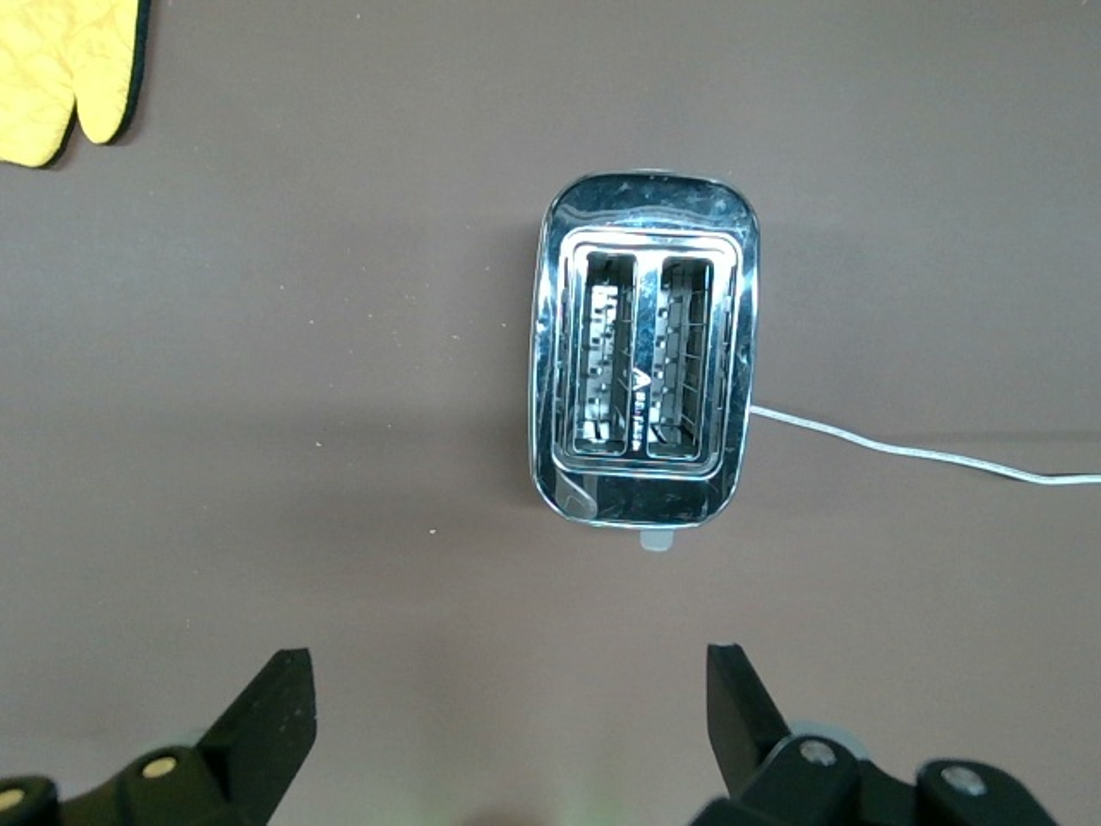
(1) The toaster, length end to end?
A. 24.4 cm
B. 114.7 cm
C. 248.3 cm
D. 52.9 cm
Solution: A
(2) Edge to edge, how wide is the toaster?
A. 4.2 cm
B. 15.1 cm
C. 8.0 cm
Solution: B
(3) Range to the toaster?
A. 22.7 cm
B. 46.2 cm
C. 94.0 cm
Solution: B
